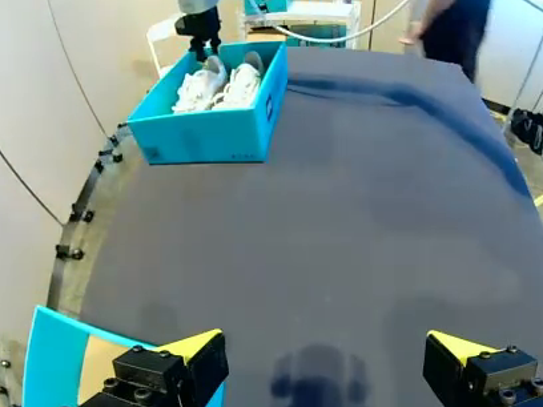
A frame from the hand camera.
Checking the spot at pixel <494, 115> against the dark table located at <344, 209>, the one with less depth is the dark table located at <344, 209>.
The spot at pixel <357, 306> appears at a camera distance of 393 millimetres.
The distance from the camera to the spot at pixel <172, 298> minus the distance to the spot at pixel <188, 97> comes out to -210 millimetres.
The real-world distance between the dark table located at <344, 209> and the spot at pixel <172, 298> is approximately 346 millimetres.
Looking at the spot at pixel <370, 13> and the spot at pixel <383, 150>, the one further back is the spot at pixel <370, 13>.
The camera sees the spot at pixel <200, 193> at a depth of 575 millimetres.
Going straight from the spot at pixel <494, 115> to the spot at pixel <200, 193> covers 2568 millimetres.
